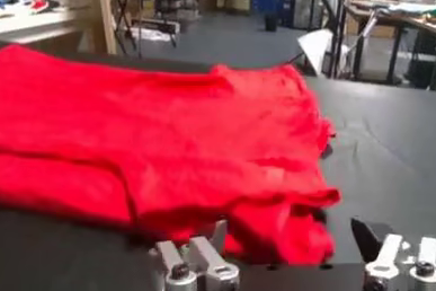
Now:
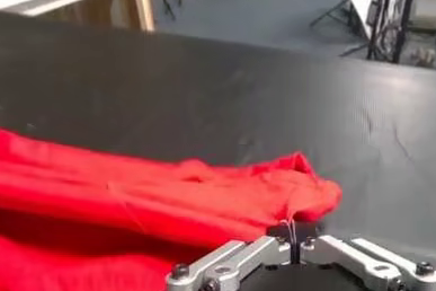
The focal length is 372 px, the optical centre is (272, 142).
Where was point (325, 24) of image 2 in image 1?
hidden
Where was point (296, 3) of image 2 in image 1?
[254, 58]
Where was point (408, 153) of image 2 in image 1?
[381, 142]
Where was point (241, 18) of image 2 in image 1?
hidden
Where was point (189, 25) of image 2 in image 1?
hidden
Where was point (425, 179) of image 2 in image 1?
[398, 159]
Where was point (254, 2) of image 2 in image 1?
[212, 57]
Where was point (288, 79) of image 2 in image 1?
hidden
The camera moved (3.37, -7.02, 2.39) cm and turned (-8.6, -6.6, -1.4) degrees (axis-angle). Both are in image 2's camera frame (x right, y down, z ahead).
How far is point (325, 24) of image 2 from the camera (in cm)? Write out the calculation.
In image 1: hidden, so can't triangulate
Estimated depth ≈ 338.6 cm
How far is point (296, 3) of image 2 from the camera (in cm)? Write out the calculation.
In image 1: (254, 58)
Lens distortion: small
Corrected for the turn = (254, 58) rotated by (8.6, 6.6, 1.4) degrees = (300, -3)
Shift in y = -3 - 3 = -6 px, too small to triangulate
Estimated depth ≈ 389.5 cm
